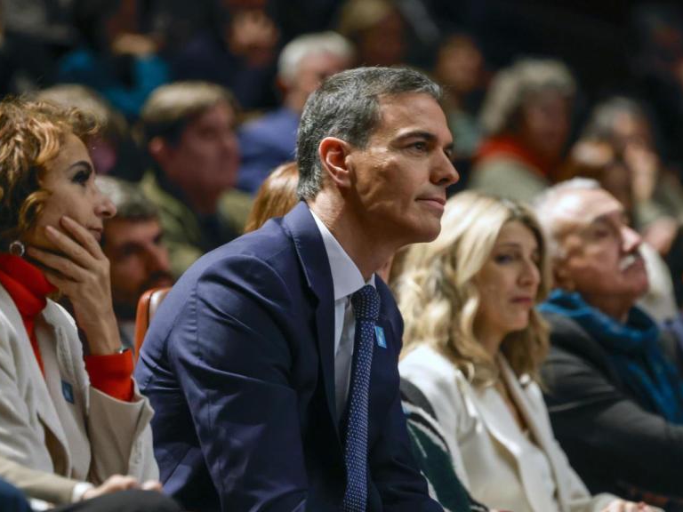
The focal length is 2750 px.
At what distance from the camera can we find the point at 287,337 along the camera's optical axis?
16.3ft

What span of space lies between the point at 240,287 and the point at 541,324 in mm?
2482

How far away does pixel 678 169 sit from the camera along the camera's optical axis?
54.8 ft

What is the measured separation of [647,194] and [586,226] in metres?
5.69

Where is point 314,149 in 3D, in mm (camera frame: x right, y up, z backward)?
(-53, 209, -5391)

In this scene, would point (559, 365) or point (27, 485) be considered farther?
point (559, 365)

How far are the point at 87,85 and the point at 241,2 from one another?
2116 millimetres

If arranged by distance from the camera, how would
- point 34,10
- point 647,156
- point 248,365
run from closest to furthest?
point 248,365 → point 34,10 → point 647,156

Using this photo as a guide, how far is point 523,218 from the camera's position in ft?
23.6

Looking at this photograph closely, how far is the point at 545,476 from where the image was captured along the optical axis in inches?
270

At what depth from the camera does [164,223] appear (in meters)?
9.02

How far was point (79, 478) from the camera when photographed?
15.5ft

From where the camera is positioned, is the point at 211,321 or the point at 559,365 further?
the point at 559,365

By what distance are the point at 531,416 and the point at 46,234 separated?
257cm

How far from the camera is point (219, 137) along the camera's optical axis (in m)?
9.85

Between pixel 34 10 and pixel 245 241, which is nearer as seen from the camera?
pixel 245 241

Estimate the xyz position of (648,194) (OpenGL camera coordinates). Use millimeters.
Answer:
(1560, 314, -13929)

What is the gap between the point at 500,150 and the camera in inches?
512

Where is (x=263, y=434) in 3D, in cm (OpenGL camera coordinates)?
(-13, -31, -472)

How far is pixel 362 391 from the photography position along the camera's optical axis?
521cm

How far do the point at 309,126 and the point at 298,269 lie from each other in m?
0.43

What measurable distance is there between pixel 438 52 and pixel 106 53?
144 inches

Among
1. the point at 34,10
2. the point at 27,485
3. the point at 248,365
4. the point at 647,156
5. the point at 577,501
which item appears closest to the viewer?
the point at 27,485
